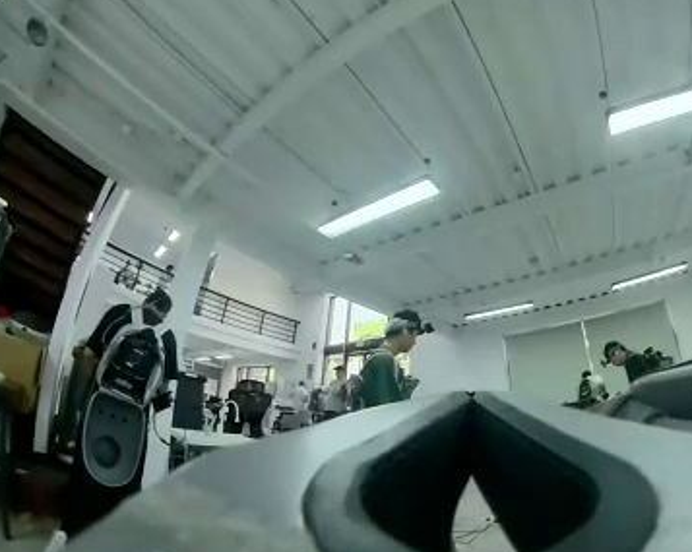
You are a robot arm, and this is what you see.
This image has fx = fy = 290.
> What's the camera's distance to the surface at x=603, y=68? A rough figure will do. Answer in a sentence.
The depth is 1.0 m.
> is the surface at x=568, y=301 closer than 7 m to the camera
yes
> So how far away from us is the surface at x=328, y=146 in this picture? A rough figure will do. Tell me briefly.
Roughly 2.1 m from the viewpoint.
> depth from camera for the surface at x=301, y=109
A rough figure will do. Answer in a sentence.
It's about 1.9 m away.
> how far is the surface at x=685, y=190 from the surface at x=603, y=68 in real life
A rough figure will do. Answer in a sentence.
I get 1.9 m.
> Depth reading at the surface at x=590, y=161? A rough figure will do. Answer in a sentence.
The camera is 1.6 m from the surface at x=590, y=161.
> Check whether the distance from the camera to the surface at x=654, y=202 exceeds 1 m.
yes
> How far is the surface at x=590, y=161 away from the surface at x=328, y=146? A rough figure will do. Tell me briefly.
Straight line: 2.1 m.
